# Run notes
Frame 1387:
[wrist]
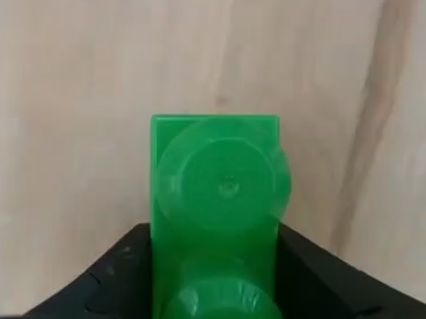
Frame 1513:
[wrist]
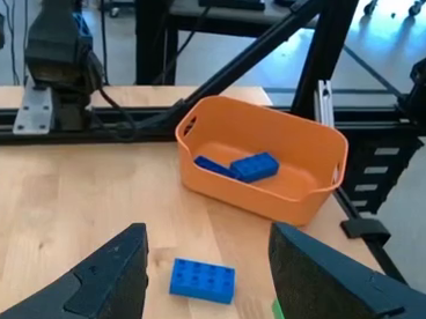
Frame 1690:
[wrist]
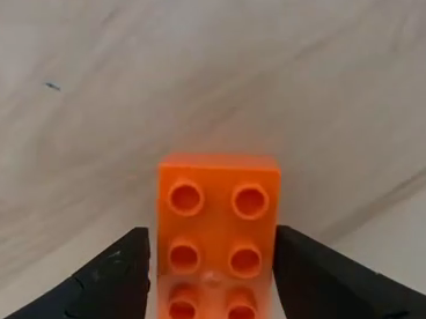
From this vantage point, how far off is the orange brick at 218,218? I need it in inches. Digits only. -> 3.9
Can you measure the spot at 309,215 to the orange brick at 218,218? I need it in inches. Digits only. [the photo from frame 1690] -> 1.5
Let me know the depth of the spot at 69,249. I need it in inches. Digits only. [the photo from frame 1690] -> 4.9
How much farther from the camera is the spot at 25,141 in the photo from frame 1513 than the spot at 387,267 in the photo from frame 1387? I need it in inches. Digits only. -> 15.3
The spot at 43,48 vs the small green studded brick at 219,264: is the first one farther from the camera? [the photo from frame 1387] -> yes
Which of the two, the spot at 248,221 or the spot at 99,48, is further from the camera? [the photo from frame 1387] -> spot at 99,48
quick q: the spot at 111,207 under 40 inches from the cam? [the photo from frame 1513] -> yes
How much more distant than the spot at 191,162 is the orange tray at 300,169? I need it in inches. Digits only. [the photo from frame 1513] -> 3.7
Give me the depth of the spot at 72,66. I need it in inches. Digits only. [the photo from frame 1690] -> 4.4
